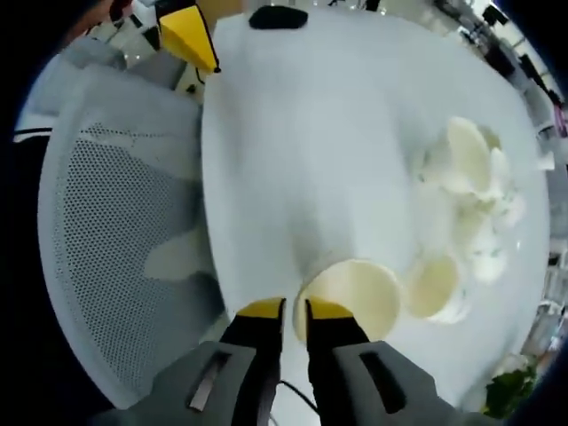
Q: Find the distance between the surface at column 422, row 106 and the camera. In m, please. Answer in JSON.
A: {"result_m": 0.18}
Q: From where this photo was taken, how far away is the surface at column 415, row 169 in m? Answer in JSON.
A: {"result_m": 0.18}
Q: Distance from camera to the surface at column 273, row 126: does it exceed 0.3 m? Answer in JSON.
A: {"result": false}
